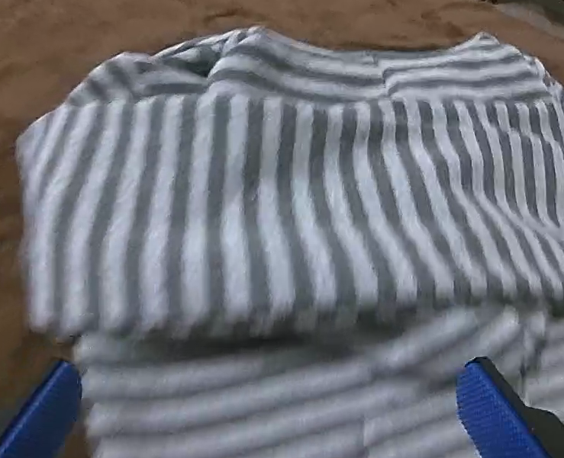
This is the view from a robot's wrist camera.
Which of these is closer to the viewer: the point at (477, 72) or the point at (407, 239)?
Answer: The point at (407, 239), it seems.
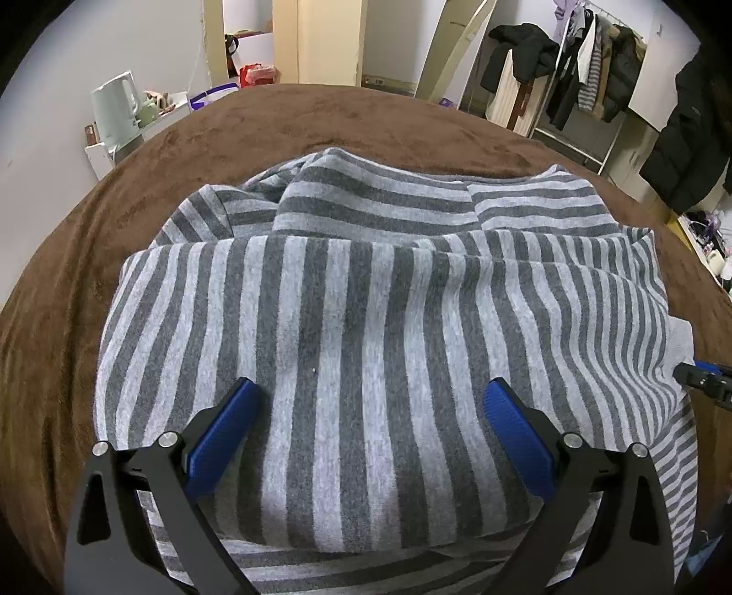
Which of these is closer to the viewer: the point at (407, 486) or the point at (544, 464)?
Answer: The point at (544, 464), it seems.
